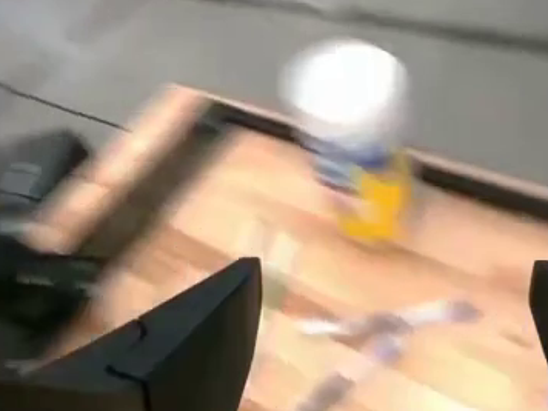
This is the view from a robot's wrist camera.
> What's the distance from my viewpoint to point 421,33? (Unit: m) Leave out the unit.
2.19
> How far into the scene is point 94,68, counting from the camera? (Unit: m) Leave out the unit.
2.80
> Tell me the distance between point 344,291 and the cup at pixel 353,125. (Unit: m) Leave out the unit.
0.21
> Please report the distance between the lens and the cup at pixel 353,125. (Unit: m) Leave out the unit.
0.43
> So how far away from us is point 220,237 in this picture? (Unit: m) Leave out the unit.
0.67
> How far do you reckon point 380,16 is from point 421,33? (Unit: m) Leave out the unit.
0.26
